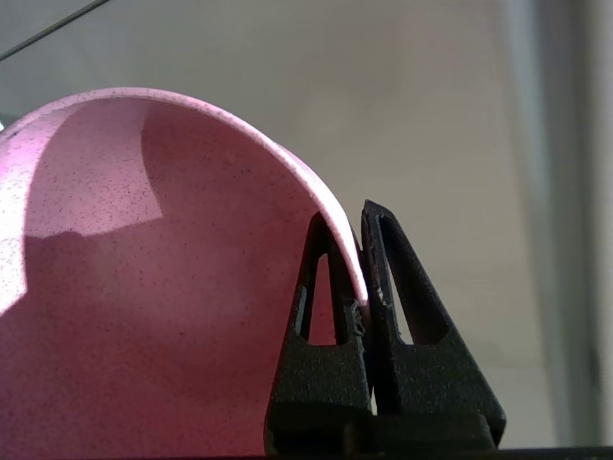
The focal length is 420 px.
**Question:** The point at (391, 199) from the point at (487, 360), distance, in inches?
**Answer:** 6.3 inches

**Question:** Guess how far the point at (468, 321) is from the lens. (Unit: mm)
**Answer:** 297 millimeters

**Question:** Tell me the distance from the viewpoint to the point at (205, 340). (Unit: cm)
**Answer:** 17.8 centimeters

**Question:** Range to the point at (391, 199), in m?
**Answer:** 0.255 meters

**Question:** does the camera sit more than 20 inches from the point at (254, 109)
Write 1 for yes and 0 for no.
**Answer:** 0

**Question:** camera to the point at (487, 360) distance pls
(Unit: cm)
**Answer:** 31.4 centimeters

